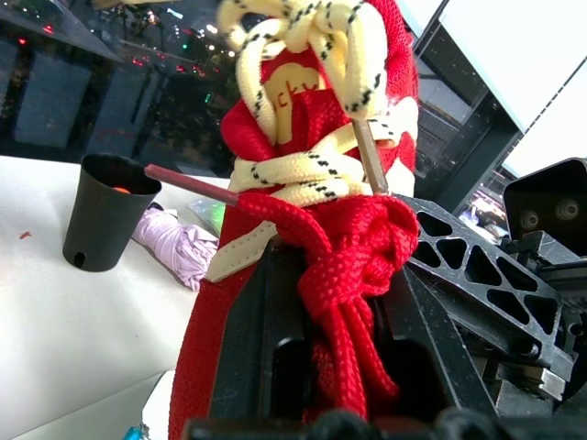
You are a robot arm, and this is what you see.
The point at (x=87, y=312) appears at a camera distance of 13.5 inches.
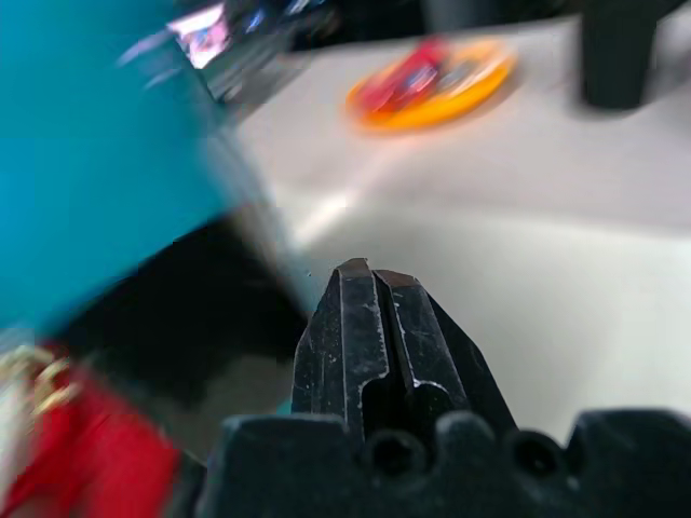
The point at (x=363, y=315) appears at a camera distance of 2.9 inches.
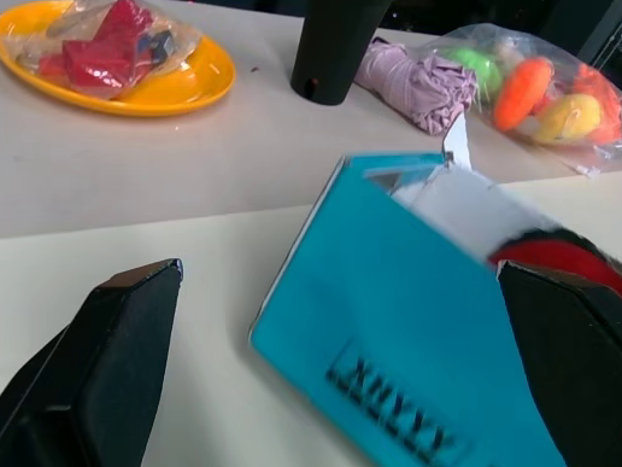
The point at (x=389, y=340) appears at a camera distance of 6.6 inches.
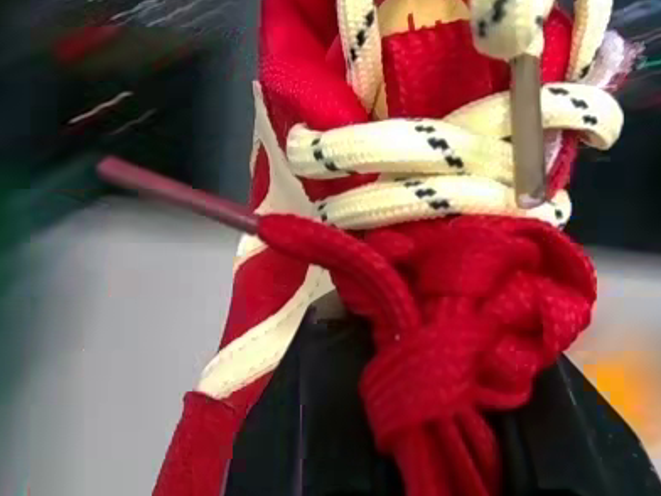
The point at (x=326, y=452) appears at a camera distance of 2.3 inches.
